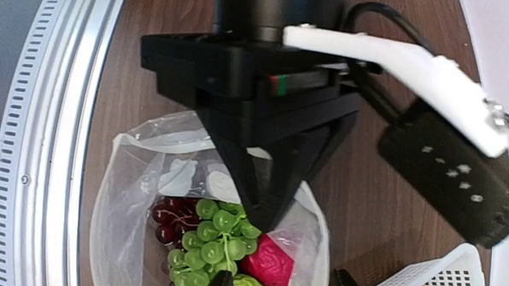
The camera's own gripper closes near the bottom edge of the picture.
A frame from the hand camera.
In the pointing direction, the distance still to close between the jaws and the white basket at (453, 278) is 14.3 cm.
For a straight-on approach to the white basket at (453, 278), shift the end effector 24.1 cm right and 22.8 cm down.
